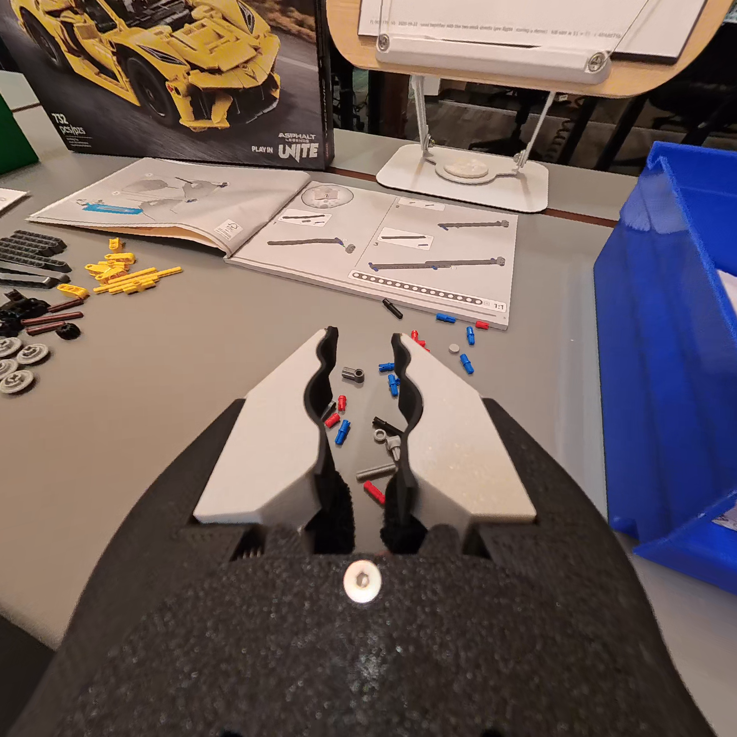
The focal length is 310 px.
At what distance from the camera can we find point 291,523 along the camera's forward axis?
6.8 centimetres

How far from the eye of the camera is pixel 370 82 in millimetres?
1298

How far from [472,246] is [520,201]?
0.440 feet

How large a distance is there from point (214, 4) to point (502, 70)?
1.012ft

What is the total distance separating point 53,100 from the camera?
407 millimetres

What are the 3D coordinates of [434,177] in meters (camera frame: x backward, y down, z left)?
(-0.432, -0.267, -0.092)

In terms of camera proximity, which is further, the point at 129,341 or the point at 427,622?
the point at 129,341

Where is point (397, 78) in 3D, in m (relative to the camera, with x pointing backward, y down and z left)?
(-1.989, -1.865, -0.184)

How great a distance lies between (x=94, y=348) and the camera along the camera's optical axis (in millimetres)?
235

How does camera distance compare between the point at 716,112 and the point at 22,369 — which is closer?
the point at 22,369

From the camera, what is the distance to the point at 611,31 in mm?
257

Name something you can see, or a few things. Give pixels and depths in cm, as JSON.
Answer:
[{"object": "open instruction booklet", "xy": [319, 227], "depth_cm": 34.1}, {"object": "blue bin", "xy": [678, 339], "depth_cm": 15.1}]

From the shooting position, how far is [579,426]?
0.20 metres

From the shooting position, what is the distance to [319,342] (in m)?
0.12

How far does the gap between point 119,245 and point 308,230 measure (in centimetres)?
18.7

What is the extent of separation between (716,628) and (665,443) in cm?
9.0

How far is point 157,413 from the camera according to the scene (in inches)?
8.02

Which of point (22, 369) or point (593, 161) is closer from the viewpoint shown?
point (22, 369)
